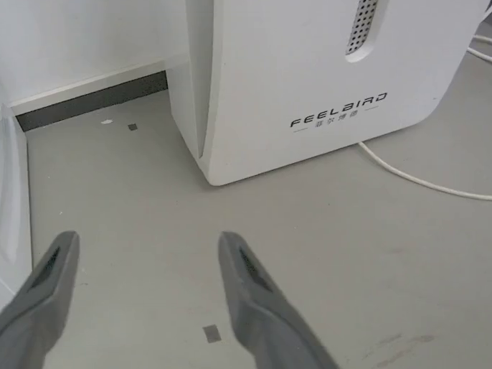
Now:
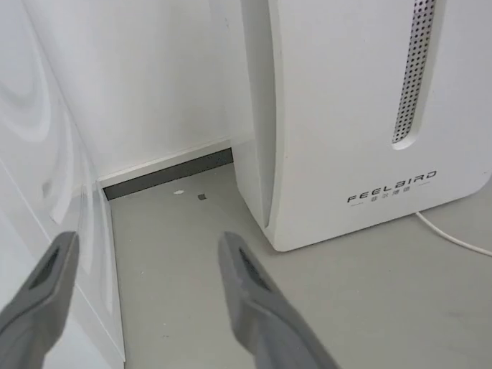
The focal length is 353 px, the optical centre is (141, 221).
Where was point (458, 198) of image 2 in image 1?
[403, 128]
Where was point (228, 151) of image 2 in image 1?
[161, 74]
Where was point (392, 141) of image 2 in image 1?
[346, 51]
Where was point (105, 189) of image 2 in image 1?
[18, 117]
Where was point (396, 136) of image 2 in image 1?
[350, 46]
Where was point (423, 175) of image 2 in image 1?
[373, 97]
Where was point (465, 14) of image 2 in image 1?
out of view
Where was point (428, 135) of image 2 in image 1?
[384, 47]
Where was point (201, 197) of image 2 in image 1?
[131, 127]
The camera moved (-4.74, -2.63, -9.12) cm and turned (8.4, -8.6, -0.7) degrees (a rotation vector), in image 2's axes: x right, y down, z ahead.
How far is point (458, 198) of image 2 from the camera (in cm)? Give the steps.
Match in image 1: (403, 128)
Lens distortion: too large to triangulate
Depth ≈ 60.0 cm
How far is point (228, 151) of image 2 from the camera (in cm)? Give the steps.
Match in image 1: (161, 74)
Lens distortion: small
Without the rotation = (161, 74) rotated by (-8.4, 8.6, 0.7) degrees = (214, 130)
Shift in y = 130 - 151 = -21 px
Pixels from centre = 130 - 221 = -91 px
Depth = (focal length · move down - pixels from centre · move ahead) / shift = (353 · (-2.63) - (-91) · (-9.12)) / (-21) = (-928.39 - 829.92) / (-21) = -1758.31 / (-21) = 83.7 cm
